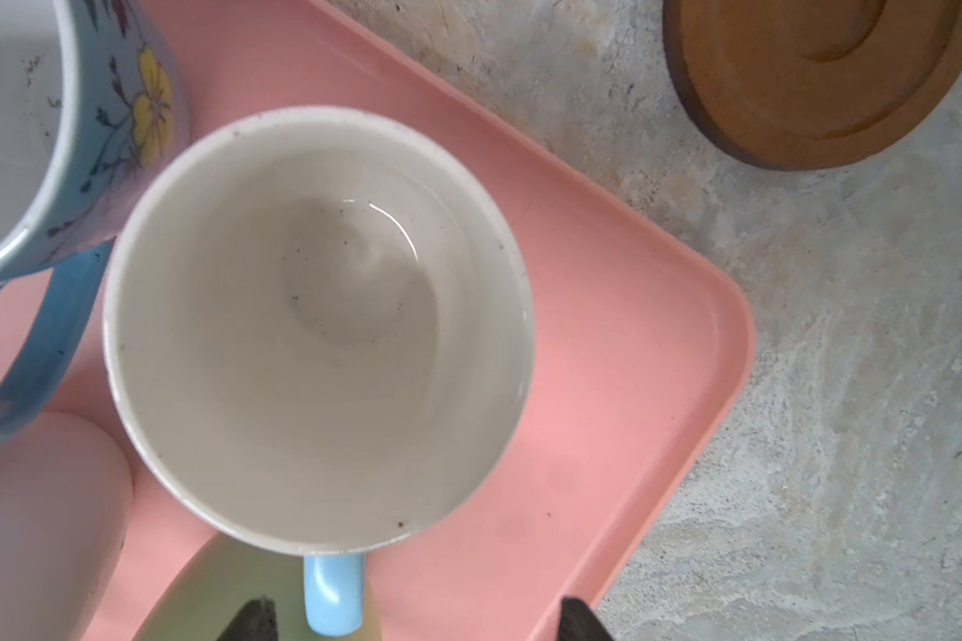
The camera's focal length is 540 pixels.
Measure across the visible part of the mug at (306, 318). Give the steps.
Actual size ≈ 8.3 cm
Edges: (158, 177), (480, 484)
Size in the image = sqrt((480 - 158)^2 + (484 - 177)^2) = 445 px
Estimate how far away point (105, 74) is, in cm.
10.2
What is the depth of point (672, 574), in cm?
24.2
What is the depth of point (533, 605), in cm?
23.9
